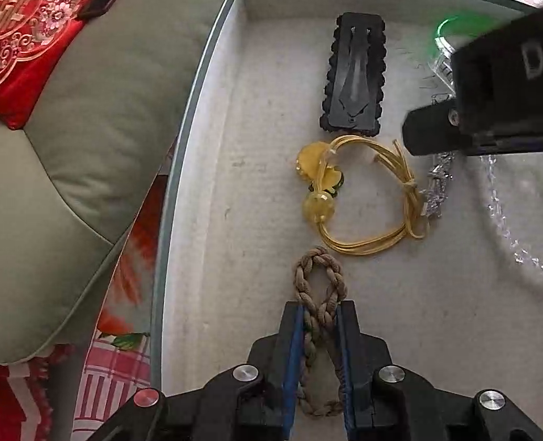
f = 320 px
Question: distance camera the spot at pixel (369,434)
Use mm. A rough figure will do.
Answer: about 64 mm

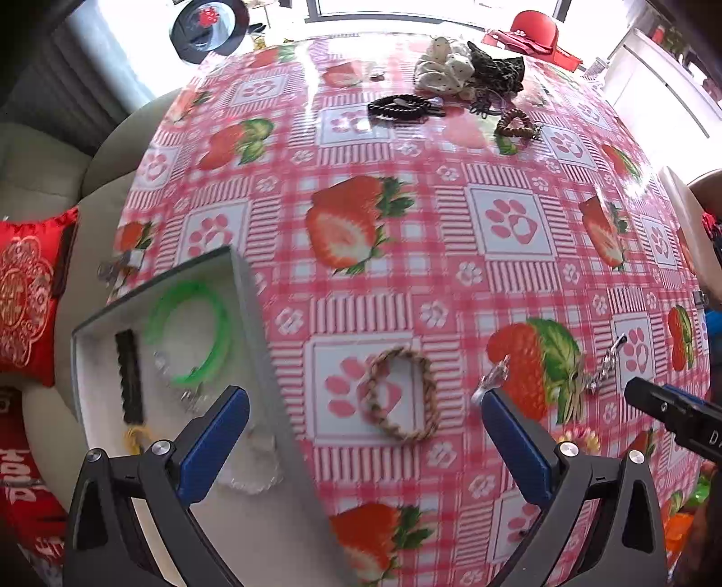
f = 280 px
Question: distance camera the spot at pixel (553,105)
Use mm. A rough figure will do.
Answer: about 250 mm

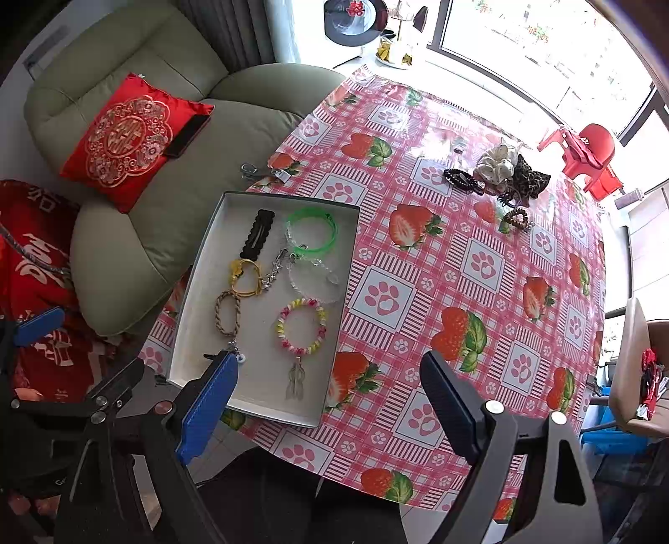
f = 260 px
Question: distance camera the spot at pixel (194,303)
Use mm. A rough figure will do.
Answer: about 333 mm

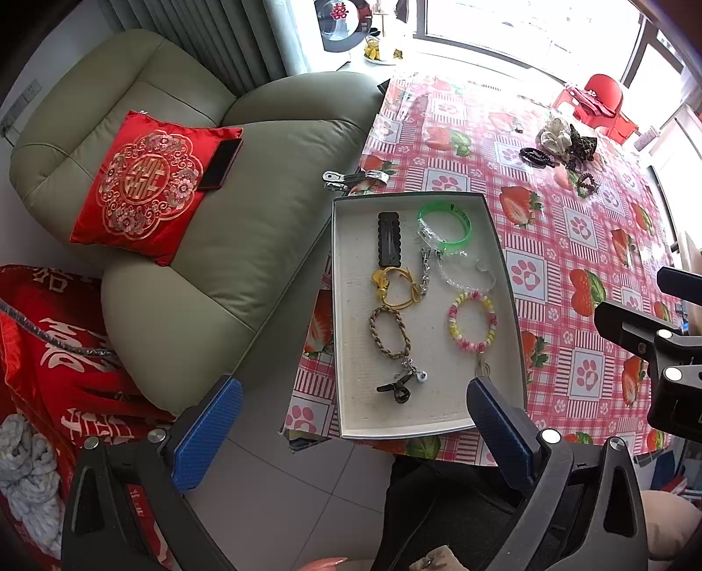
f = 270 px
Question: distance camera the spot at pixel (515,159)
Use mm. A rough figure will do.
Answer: about 387 mm

